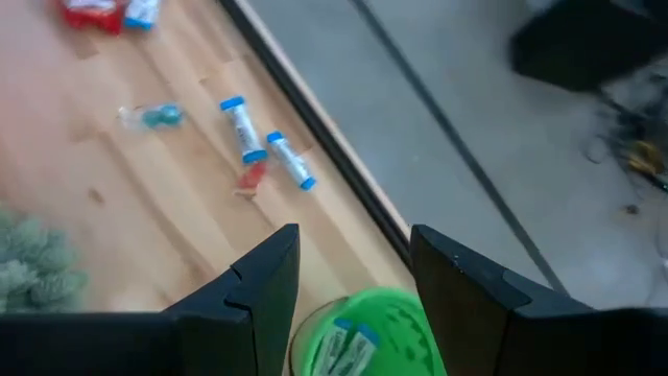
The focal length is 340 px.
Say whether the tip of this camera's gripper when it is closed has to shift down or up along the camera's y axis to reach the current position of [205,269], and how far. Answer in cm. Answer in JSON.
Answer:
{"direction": "down", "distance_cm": 8.2}

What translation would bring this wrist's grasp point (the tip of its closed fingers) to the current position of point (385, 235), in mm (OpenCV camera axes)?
(68, 54, 393)

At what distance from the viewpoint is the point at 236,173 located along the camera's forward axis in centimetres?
45.2

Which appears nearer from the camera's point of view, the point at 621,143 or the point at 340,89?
the point at 340,89

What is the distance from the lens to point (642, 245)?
2.029 meters

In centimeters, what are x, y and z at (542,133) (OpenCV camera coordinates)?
(124.0, -31.2, 199.4)

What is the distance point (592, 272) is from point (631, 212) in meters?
0.578

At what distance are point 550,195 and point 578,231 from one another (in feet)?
0.840

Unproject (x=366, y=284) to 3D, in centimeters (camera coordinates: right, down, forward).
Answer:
(4.8, 13.7, 47.4)

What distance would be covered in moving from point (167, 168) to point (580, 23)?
6.790 ft

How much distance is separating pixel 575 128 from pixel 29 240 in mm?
2583

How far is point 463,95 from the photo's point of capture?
1852mm

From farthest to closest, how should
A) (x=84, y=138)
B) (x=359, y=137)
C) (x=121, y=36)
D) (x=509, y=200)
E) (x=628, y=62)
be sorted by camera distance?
(x=628, y=62) > (x=509, y=200) > (x=359, y=137) > (x=121, y=36) > (x=84, y=138)

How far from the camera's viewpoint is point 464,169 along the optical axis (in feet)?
5.605

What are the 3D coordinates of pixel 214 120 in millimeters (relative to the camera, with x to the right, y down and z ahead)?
(-160, -89, 461)

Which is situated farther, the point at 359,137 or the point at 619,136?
the point at 619,136

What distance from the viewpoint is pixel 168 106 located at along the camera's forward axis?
0.442 metres

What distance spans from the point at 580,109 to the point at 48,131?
267.2 cm

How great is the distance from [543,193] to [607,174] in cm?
61.2

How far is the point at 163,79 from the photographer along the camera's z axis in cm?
45.2

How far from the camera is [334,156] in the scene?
49.9cm

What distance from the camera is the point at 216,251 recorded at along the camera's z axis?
0.418 meters

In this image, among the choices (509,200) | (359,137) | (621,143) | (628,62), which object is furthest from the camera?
(621,143)

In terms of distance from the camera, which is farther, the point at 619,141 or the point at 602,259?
the point at 619,141

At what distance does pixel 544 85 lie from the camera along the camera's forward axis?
2.118m

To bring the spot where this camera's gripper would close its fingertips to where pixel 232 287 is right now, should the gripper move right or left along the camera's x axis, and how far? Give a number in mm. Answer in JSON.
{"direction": "left", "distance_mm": 30}

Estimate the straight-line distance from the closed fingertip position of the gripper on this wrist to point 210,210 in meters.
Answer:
0.359
